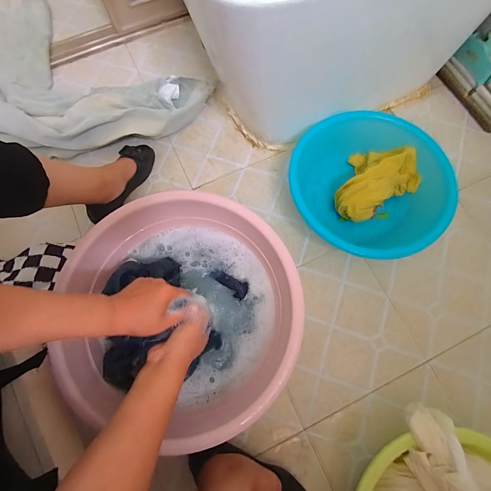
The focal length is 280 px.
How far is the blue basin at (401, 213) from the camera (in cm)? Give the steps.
Edge pixels: (289, 184), (458, 185)
Real size ≈ 40.0 cm
Size in pixels = √((458 - 289)² + (185 - 184)²) = 169 px
Distance from the camera = focal length × real size / size in pixels = 280 × 40.0 / 169 = 66.3 cm
